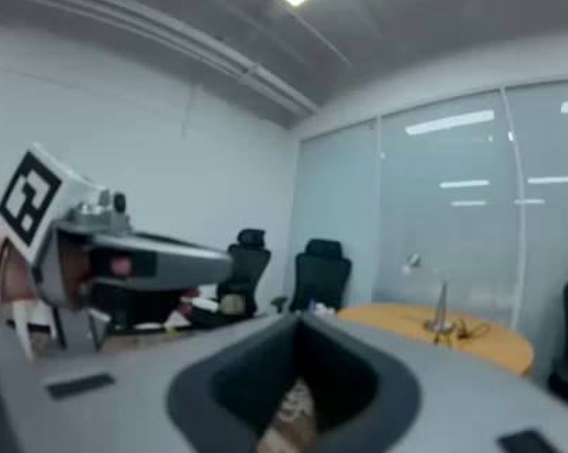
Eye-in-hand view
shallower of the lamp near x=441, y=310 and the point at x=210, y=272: point at x=210, y=272
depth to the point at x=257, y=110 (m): 2.467
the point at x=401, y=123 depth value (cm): 159.5
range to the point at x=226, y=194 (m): 2.234
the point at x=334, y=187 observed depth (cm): 211.6
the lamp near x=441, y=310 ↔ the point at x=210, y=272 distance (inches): 45.7
